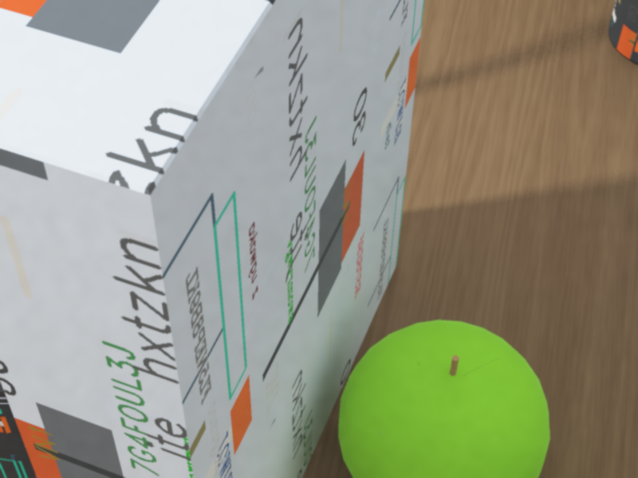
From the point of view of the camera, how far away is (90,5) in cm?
26.7

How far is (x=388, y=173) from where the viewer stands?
46.9cm

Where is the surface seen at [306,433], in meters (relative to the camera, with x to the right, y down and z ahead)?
(-0.005, 0.078, 0.469)

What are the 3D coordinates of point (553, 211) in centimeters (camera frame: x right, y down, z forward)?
(11.7, -1.4, 58.3)

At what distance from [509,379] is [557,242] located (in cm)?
15.0

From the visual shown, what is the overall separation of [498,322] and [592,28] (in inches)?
8.59

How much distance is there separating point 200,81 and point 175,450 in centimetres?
11.4

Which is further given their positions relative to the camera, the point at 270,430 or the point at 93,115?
the point at 270,430

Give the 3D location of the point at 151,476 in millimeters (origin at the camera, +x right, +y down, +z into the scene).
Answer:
(-48, 68, 337)

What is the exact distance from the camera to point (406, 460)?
16.75 inches

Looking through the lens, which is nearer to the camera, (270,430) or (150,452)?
(150,452)

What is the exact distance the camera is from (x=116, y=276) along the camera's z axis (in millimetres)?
261

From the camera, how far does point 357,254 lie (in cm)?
45.8

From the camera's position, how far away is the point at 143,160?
0.779 feet

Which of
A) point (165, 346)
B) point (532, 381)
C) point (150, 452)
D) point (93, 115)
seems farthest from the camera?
point (532, 381)

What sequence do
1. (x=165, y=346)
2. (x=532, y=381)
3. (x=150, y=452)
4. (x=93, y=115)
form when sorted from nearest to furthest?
(x=93, y=115) → (x=165, y=346) → (x=150, y=452) → (x=532, y=381)

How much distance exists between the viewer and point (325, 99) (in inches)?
13.41

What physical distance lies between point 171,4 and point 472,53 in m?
0.408

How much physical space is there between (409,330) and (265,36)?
0.209 metres

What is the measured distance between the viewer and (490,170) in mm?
599

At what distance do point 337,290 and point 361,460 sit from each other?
0.213 ft

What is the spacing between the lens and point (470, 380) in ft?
1.414

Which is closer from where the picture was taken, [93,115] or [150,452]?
[93,115]
